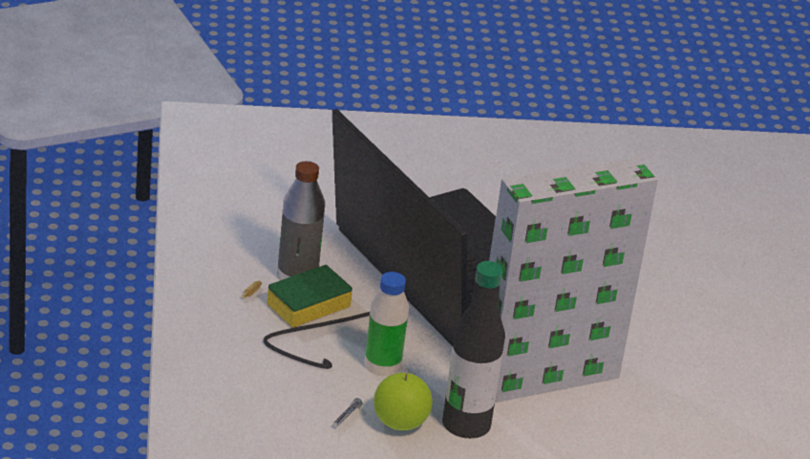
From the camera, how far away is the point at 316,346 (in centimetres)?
293.2

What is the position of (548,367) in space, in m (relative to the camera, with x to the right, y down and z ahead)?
(0.177, 0.170, 2.878)

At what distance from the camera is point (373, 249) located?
306.2 cm

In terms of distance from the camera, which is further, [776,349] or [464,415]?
[776,349]

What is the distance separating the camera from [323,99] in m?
4.938

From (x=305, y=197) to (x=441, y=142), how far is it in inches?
17.22

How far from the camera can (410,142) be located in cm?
334.1

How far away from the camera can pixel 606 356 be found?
114.47 inches

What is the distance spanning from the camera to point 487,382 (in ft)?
9.085

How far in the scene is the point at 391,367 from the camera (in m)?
2.891

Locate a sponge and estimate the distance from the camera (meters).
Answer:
(309, 295), 2.964 meters

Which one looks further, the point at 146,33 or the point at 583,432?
the point at 146,33

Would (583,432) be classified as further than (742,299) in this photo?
No

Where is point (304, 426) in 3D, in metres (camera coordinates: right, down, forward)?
(-0.121, 0.235, 2.803)

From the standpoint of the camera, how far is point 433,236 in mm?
2892

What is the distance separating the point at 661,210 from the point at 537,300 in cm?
51.2

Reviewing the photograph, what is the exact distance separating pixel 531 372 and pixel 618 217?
0.761 feet

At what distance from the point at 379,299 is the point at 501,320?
0.156 meters
